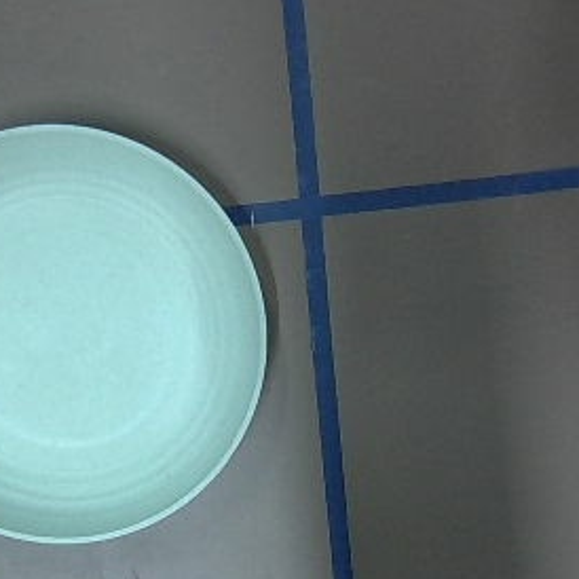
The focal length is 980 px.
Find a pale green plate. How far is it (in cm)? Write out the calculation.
Location: (60, 339)
Endpoints: (58, 125), (58, 542)
Size in pixels = 542 − 125 = 417 px
True size ≈ 19.9 cm
Depth = focal length × true size / size in pixels = 980 × 19.9 / 417 = 46.8 cm
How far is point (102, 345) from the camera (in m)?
0.49
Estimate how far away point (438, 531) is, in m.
0.50
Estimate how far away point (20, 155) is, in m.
0.46
